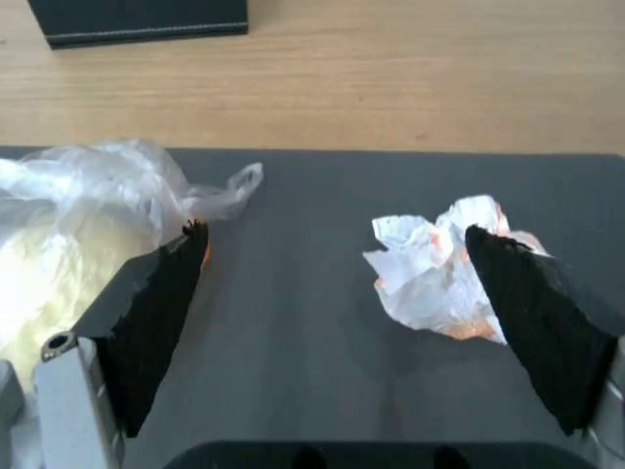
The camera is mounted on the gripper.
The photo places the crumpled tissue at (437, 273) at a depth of 17 cm.
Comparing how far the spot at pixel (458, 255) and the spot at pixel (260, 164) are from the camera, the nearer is the spot at pixel (458, 255).
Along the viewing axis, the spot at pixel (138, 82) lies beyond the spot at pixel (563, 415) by 21 cm.
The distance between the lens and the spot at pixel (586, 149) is 26 cm.
